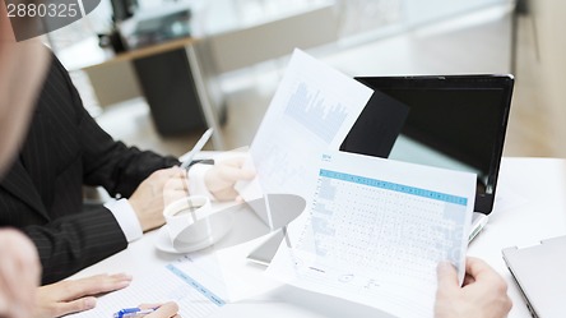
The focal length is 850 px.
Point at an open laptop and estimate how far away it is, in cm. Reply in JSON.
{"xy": [434, 132], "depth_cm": 141.7}
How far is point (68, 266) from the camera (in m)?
1.546
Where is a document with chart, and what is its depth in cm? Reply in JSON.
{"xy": [380, 233], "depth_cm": 126.8}
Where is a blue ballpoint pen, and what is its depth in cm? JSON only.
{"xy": [133, 313], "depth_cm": 135.9}
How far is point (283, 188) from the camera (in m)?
1.472
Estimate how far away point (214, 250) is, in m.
1.499
